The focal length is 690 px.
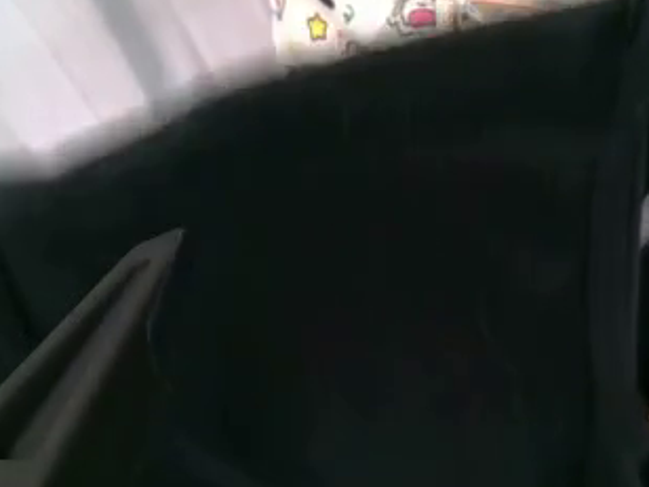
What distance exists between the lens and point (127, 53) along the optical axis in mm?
1355

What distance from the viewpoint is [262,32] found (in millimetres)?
1417

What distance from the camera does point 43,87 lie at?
1349 mm

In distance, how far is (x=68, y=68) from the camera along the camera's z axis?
1.337 meters

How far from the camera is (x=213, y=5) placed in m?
1.343

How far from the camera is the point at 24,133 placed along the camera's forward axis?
55.13 inches

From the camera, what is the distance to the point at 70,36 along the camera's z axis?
1.298m

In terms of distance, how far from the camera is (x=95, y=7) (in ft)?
4.175

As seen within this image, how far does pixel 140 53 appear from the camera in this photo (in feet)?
4.470
